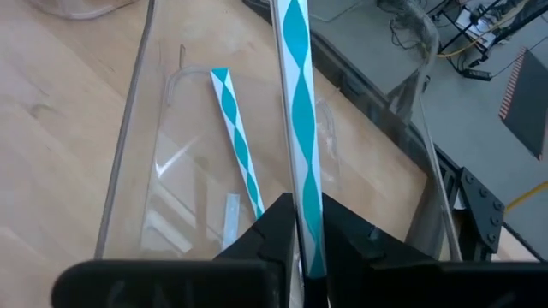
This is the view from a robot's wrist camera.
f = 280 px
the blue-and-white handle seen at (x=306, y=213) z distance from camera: 82 mm
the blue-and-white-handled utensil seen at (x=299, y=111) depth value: 77 mm
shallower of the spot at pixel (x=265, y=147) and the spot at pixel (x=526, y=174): the spot at pixel (x=265, y=147)
